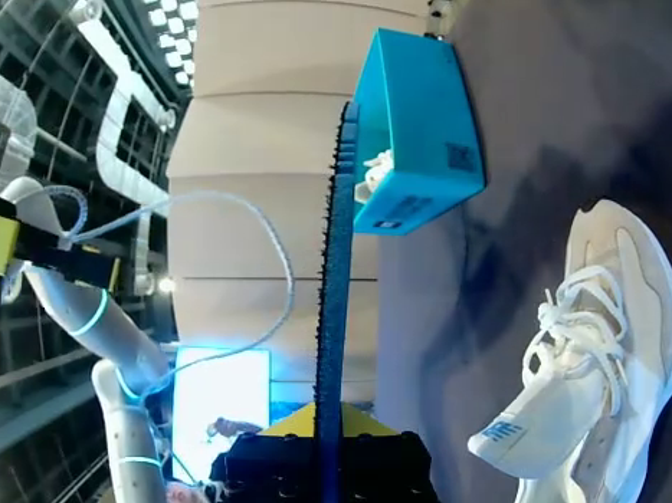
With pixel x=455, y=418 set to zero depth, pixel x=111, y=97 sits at 149.0 inches.
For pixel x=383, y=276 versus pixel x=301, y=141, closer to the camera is pixel x=383, y=276.
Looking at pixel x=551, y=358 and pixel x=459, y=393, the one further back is pixel x=459, y=393.
